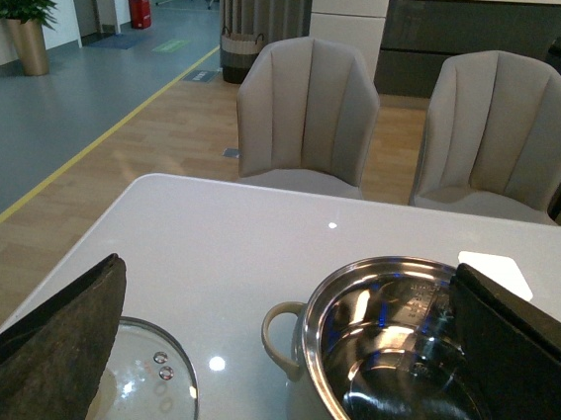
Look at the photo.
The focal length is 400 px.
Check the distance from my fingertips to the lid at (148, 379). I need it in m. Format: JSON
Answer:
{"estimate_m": 0.425}
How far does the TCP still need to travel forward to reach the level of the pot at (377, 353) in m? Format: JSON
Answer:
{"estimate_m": 0.205}
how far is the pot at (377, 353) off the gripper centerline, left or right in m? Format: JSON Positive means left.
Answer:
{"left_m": -0.130}
